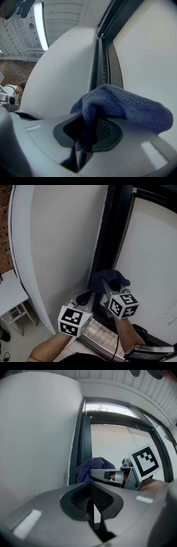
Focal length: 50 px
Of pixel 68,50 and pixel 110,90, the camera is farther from pixel 68,50.
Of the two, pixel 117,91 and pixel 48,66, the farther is pixel 48,66.
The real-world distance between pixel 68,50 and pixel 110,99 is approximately 0.321 metres.
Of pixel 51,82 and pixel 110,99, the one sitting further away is pixel 51,82.
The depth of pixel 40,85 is 0.171 metres.
